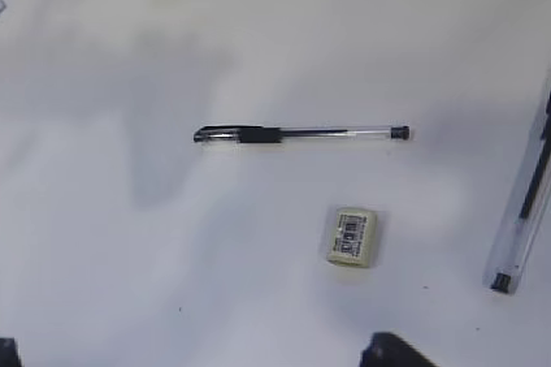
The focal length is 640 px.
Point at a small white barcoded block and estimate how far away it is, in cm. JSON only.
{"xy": [354, 234], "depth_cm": 36.6}
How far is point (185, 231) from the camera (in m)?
0.450
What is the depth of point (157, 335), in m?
0.433
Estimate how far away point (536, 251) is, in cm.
32.3
